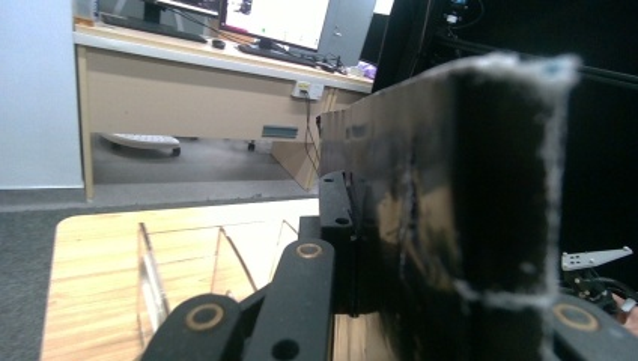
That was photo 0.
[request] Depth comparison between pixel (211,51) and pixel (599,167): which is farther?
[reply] pixel (211,51)
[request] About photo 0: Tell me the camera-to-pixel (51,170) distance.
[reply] 1.36 m
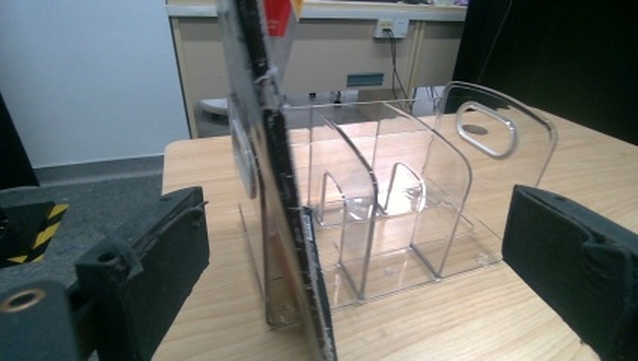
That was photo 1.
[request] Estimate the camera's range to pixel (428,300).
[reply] 0.29 m
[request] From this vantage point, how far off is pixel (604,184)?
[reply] 0.47 m
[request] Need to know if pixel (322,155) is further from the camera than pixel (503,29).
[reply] no
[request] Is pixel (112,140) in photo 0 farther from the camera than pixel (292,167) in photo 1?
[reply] yes
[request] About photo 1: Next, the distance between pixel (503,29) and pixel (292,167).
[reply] 1.69 m
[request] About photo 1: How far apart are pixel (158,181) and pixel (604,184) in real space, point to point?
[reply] 1.57 m
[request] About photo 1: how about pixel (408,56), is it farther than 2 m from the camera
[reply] no
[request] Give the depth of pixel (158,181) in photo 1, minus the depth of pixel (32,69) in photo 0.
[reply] 0.35 m
